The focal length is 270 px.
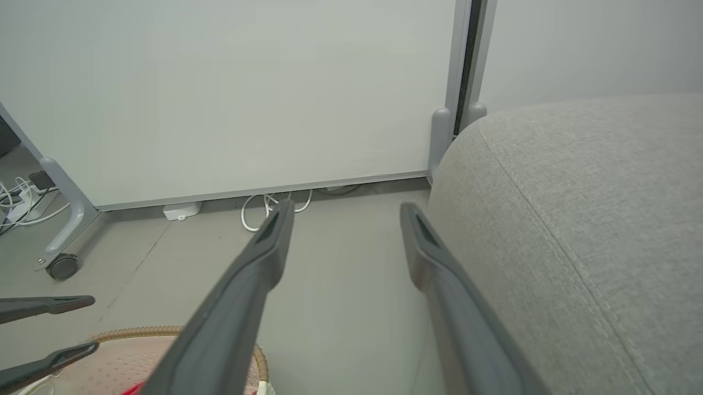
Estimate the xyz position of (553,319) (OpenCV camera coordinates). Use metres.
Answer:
(0.123, 0.074, 0.156)

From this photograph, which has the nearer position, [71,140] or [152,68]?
[152,68]

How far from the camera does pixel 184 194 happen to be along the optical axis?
27.91 inches

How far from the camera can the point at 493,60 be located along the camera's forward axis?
0.531 metres

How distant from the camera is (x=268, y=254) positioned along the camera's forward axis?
0.262 ft

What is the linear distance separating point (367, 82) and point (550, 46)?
14.47 inches

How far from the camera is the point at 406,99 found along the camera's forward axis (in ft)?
1.880

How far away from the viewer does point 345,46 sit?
505mm

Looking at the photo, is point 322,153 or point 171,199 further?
point 171,199

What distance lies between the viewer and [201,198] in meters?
0.719

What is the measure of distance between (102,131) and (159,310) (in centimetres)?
42.0

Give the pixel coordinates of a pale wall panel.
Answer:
(219, 83)

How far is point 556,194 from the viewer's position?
200 millimetres

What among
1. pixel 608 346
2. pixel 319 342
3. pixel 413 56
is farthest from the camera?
pixel 413 56

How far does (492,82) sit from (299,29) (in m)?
0.405

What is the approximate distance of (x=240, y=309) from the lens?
0.066 metres

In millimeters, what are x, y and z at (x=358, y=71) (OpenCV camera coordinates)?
(19, -248, 534)

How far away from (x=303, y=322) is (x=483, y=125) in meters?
0.444
